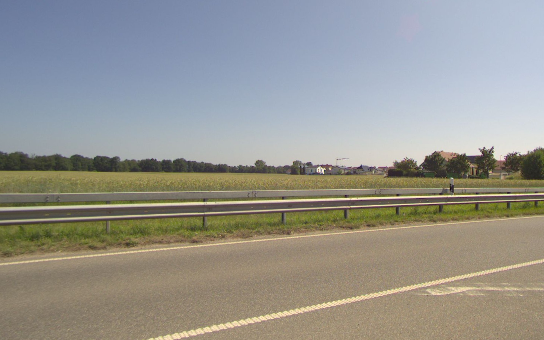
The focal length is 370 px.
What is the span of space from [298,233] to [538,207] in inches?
421

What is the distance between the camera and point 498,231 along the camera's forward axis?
8.56m

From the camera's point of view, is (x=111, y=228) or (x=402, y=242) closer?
(x=402, y=242)

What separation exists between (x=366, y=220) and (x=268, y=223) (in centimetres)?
260

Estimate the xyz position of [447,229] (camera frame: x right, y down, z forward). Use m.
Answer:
(4.30, 1.40, 8.75)

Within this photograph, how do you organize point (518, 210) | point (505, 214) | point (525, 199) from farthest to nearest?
point (525, 199), point (518, 210), point (505, 214)

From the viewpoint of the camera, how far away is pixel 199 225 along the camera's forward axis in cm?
823

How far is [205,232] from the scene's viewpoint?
7532 millimetres

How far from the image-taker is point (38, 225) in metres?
7.51

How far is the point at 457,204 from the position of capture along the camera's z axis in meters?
13.9

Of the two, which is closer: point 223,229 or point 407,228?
point 223,229

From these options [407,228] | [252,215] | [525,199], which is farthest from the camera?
[525,199]

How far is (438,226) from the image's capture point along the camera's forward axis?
9.29 metres

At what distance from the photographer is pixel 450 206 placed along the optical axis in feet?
43.4

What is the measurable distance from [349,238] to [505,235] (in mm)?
3737

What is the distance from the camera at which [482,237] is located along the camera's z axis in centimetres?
776

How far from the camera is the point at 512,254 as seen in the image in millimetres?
6362

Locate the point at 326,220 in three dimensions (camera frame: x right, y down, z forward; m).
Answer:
(1.37, 1.22, 9.16)

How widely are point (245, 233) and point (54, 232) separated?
11.6 ft

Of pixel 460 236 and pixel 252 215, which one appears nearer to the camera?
pixel 460 236

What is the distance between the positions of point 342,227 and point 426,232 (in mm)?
1952

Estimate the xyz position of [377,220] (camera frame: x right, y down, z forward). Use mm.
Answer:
(2808, 1283, 9625)

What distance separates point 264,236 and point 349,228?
7.54 feet
